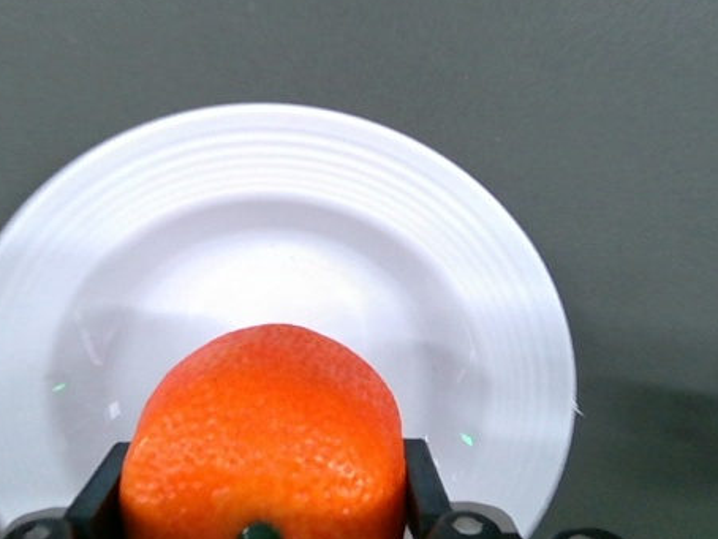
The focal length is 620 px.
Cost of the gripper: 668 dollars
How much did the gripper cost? 668 dollars
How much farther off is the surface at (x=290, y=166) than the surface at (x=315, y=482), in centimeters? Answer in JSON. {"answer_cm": 9.1}
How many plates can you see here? There is one plate.
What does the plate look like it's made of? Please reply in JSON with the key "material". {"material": "glazed ceramic"}
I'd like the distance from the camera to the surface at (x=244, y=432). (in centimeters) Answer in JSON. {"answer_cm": 12.1}
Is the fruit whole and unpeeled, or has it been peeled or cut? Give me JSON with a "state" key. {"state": "whole and unpeeled"}
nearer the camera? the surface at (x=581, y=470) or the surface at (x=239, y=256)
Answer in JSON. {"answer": "surface at (x=239, y=256)"}
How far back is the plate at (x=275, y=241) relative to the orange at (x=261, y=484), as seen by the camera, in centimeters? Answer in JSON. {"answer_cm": 10.4}
